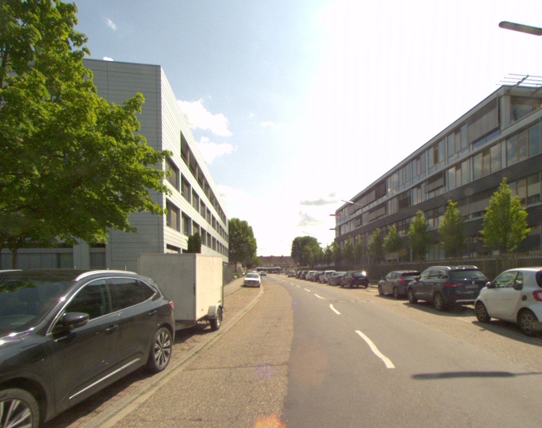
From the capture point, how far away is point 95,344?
141 inches

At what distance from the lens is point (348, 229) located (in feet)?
233

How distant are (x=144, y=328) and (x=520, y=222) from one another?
17303 millimetres

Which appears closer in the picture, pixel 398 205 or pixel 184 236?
pixel 184 236

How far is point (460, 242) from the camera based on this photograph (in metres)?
19.7

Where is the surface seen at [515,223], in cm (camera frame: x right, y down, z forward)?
(1228, 37, 1471)

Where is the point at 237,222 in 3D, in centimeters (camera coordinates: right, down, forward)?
(-761, 259, 8069)

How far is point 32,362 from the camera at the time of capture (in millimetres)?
2854

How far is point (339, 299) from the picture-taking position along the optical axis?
53.5ft

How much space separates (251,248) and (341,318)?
230ft

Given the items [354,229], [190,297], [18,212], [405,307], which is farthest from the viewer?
[354,229]

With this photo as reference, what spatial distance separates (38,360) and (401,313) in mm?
10590

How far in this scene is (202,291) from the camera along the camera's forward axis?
789cm

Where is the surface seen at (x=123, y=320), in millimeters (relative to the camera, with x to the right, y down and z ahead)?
(-1928, 1424, 4334)

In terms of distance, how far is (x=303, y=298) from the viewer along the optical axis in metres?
17.6

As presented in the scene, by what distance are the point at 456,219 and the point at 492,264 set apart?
23.1 feet

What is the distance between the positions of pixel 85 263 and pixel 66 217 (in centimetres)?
1430

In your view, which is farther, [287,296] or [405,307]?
[287,296]

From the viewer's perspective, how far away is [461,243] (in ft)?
64.4

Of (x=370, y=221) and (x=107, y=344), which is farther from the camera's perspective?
(x=370, y=221)

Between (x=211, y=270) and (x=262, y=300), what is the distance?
31.9 feet

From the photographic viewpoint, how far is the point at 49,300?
357 centimetres

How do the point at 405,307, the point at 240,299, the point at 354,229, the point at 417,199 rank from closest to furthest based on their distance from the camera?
the point at 405,307
the point at 240,299
the point at 417,199
the point at 354,229
